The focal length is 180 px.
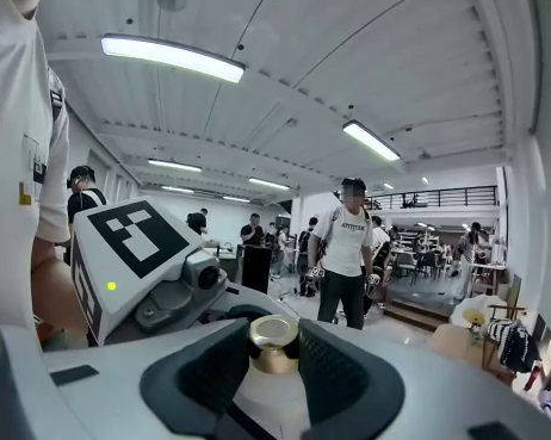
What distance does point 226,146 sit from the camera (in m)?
3.390

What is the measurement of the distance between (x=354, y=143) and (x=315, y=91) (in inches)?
53.86

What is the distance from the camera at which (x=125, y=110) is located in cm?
204.3

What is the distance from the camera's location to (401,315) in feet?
7.744

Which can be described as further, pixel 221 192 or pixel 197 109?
pixel 221 192

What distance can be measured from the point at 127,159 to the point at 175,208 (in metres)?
2.102

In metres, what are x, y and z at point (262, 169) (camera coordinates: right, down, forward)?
(-0.327, -1.320, 4.644)

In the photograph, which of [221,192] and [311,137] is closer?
[311,137]

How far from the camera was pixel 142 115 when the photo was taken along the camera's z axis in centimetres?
223.6

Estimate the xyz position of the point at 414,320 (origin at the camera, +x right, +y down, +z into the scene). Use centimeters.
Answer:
(219.0, 153.8, 215.1)

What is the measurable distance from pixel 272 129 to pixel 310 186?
108.66 inches

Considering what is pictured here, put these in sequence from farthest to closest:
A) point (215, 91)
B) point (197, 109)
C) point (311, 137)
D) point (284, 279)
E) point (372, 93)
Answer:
point (284, 279) → point (311, 137) → point (197, 109) → point (215, 91) → point (372, 93)

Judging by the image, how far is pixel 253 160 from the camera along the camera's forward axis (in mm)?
4003

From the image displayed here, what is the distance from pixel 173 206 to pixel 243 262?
4328 millimetres

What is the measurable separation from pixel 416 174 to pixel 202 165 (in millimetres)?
5014

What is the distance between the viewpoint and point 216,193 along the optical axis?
18.444ft

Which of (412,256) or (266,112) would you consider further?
(412,256)

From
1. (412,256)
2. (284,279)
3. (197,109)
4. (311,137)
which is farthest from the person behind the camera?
(284,279)

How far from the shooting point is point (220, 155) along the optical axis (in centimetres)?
382.0

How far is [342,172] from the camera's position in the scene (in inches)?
166.20

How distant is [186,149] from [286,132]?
224.1cm

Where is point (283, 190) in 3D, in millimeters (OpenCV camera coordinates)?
(235, -905, 5403)

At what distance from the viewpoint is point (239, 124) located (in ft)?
8.688
